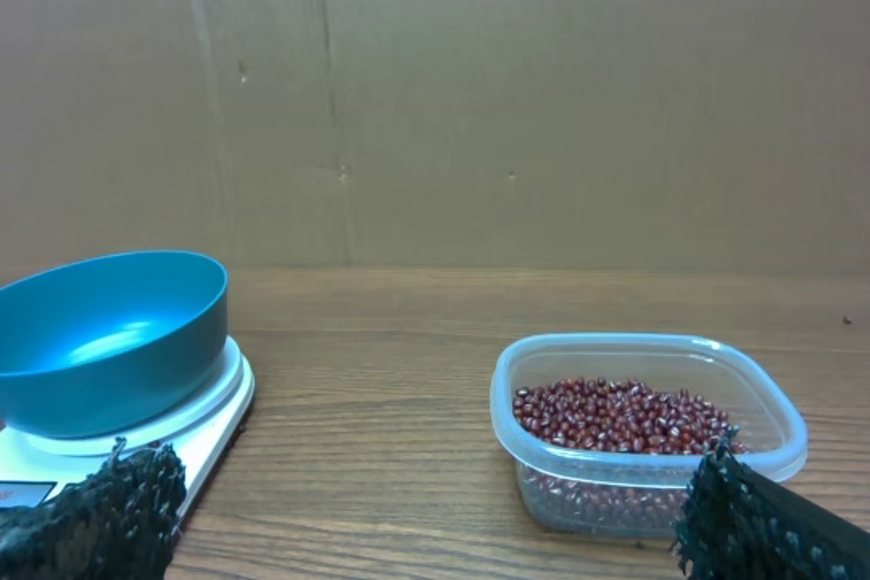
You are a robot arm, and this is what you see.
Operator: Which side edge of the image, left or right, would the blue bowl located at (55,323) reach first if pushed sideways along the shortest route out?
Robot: left
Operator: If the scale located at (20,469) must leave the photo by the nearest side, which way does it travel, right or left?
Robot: left
